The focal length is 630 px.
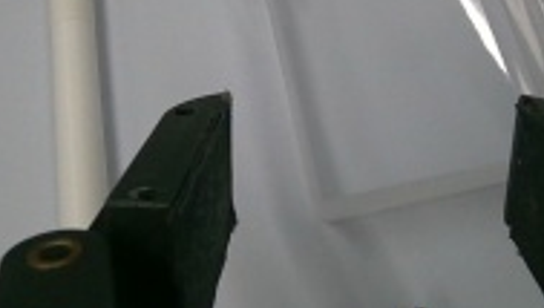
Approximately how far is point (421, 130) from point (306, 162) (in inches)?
1.30

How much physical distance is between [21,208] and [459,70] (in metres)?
0.128

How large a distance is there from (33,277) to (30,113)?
0.132 m

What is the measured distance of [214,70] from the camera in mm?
185

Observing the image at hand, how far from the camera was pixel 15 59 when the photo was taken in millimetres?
194

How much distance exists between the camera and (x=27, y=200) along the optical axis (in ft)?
0.587

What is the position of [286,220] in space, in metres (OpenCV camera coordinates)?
(0.004, 0.017, 0.168)

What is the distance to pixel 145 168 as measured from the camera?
8.1 cm

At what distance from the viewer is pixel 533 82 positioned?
0.172 m

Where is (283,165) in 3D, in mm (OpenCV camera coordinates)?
(3, 3, 173)

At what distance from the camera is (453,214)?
0.163 meters

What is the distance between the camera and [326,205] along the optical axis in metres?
0.167

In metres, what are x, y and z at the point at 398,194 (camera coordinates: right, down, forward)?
(0.034, 0.010, 0.166)

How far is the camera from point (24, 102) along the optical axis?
0.189 metres

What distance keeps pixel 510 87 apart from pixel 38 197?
135mm

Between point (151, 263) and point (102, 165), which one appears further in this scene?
point (102, 165)

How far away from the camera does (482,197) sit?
0.536 ft

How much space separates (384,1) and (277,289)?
0.090m

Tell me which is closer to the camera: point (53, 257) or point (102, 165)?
point (53, 257)

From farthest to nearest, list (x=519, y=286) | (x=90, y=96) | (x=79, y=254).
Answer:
(x=90, y=96), (x=519, y=286), (x=79, y=254)

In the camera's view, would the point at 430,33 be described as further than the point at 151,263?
Yes

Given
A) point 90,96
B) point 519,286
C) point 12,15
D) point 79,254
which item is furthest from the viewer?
point 12,15
